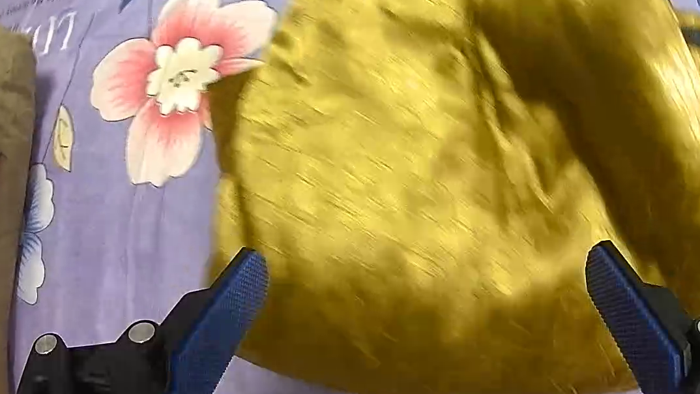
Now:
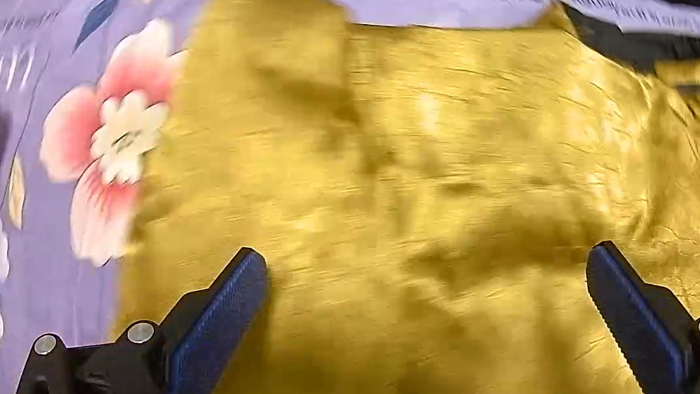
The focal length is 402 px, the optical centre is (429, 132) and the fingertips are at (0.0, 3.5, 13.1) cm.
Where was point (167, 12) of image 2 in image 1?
out of view
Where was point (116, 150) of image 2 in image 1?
[173, 86]
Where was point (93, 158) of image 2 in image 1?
[149, 95]
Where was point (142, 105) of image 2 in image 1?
[196, 47]
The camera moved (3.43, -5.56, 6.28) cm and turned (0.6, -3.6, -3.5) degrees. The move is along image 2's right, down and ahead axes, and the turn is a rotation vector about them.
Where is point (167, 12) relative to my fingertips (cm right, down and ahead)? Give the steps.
Same point in image 1: out of view, so can't triangulate
Depth: about 25.3 cm
Right of the camera: about -20.3 cm
Down from the camera: about -9.3 cm
From the fingertips = (right, down, depth) - fingertips = (-20.3, -9.3, 25.3) - (0.0, 3.5, 13.1) = (-20.3, -12.8, 12.2) cm
Would the fingertips close on that exact spot? no
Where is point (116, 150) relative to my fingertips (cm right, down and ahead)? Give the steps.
Same point in image 1: (173, 86)
Lens distortion: too large to triangulate
Depth: about 20.9 cm
Right of the camera: about -20.9 cm
Down from the camera: about 1.2 cm
From the fingertips = (right, down, depth) - fingertips = (-20.9, 1.2, 20.9) - (0.0, 3.5, 13.1) = (-20.9, -2.3, 7.8) cm
Would the fingertips close on that exact spot? no
